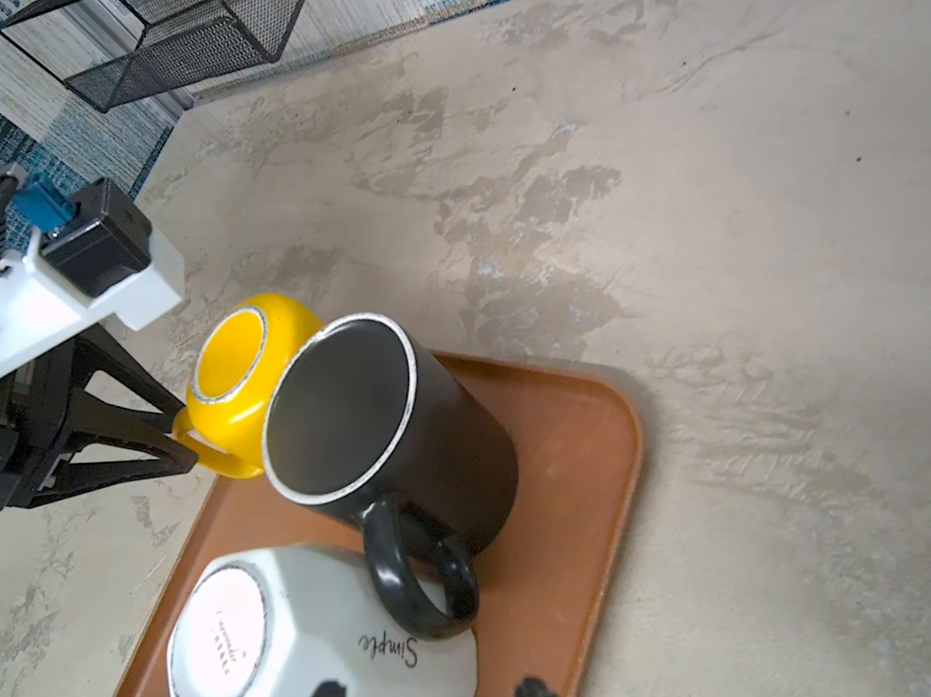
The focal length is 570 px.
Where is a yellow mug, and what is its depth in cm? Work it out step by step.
Location: (232, 376)
Edges: (209, 470), (278, 294)
Apparent span = √((278 - 209)² + (470 - 294)²) = 189 px
Physical span ≈ 9.8 cm
Depth = focal length × physical span / apparent span = 570 × 9.8 / 189 = 29.6 cm
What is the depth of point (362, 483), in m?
0.207
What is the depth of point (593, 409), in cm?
27.7
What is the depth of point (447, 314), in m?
0.359
